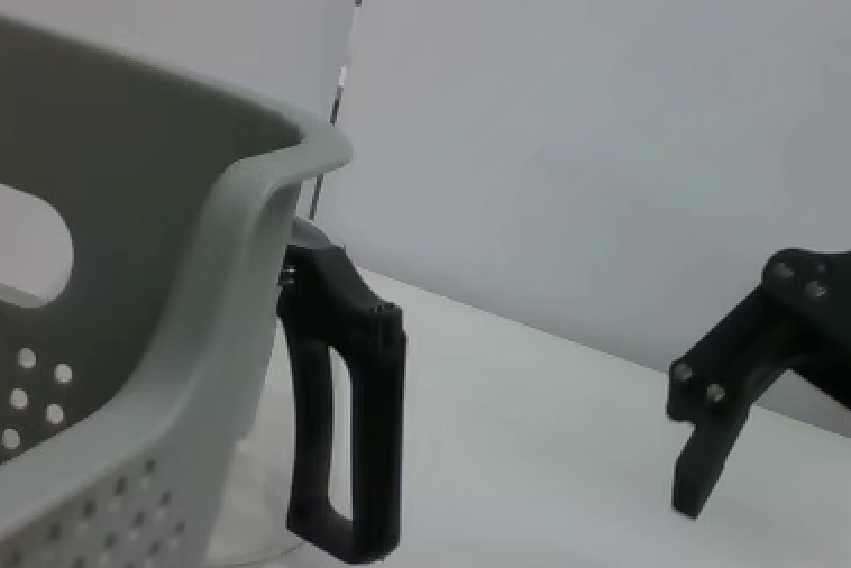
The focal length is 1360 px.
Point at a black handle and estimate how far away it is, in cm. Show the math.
Position in the image: (331, 310)
Edges: (342, 250), (342, 560)
Span in the image = 560 − 250 = 310 px
True span ≈ 11.0 cm
Depth = focal length × true span ÷ span in the image = 1360 × 11.0 ÷ 310 = 48.3 cm
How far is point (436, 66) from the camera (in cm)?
87.6
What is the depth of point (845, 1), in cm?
80.9
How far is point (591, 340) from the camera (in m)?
0.888
